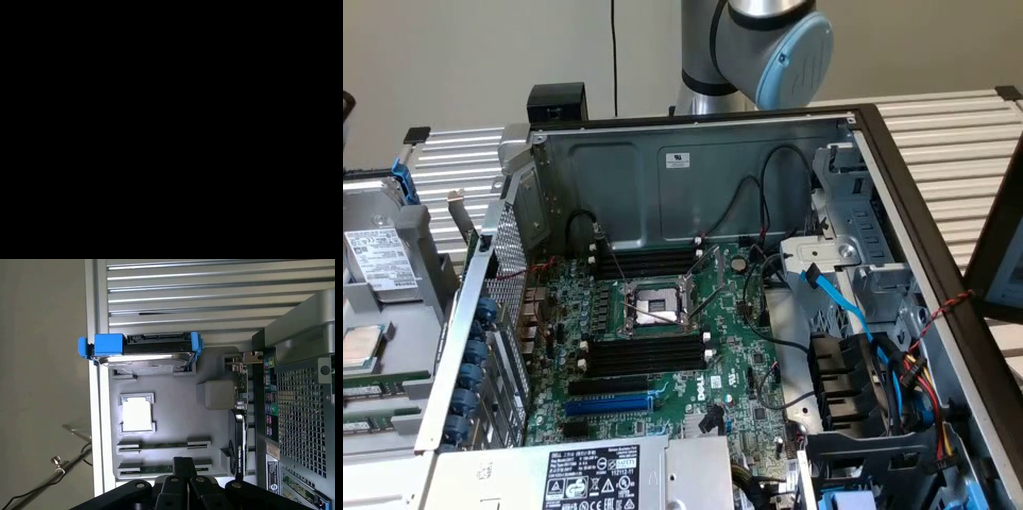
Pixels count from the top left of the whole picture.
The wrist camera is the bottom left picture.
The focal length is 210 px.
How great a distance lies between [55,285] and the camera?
123.9 cm

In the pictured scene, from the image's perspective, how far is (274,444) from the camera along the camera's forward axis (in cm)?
30.0

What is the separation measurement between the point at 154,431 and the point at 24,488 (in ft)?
4.384

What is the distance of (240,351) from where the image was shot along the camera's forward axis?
0.347 m

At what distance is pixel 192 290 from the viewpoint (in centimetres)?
35.0

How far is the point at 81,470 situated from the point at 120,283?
1.154 m

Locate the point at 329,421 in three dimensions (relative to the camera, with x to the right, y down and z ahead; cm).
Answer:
(15.4, 3.3, 19.3)

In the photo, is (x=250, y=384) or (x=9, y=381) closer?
(x=250, y=384)

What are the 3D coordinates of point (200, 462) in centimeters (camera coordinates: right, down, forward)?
(5.5, 12.4, 33.6)

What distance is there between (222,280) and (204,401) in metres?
0.246

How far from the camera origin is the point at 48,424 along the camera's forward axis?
1.218 meters

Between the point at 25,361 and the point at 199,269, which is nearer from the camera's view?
the point at 199,269

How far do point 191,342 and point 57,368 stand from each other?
1.240 metres

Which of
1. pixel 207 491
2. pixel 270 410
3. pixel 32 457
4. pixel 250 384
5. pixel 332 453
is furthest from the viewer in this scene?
pixel 32 457

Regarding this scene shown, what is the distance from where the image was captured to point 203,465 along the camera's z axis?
32.5 cm

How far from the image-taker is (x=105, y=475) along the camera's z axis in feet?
1.146

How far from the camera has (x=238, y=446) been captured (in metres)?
0.266
